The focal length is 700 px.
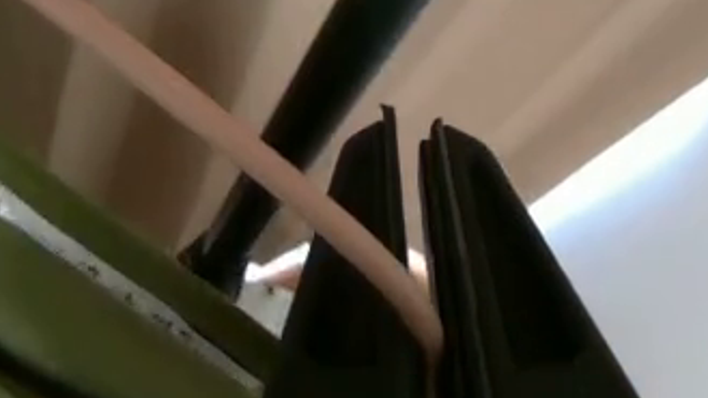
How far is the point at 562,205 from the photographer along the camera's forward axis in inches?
41.15

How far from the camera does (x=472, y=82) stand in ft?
2.625

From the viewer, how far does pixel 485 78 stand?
79.5 centimetres

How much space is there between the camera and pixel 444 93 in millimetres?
809

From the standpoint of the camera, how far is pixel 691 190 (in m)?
0.878

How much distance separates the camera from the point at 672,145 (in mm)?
889
